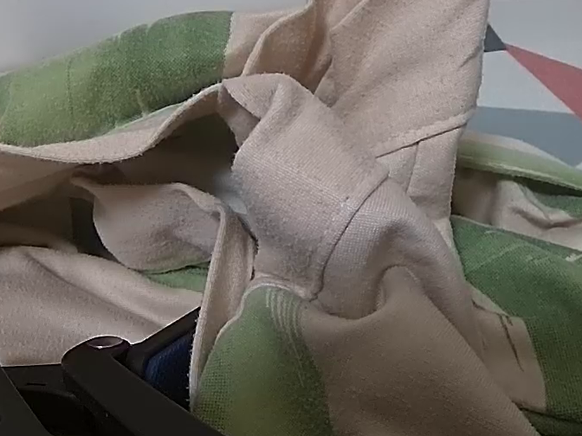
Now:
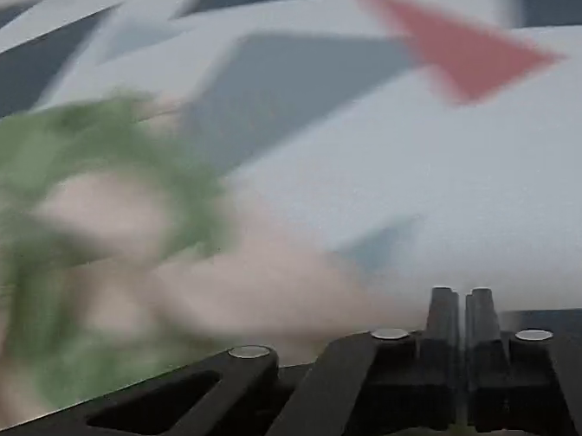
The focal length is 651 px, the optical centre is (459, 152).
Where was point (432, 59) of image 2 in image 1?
out of view
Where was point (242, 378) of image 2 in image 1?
on the gripper
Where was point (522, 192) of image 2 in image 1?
out of view
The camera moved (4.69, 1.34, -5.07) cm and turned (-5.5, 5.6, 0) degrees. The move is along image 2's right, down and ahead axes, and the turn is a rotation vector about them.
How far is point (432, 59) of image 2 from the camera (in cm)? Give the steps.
In image 1: out of view, so can't triangulate
Depth: about 29.4 cm
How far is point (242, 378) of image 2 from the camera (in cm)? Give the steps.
In image 1: it moves with the camera, so can't triangulate
Depth: about 8.1 cm
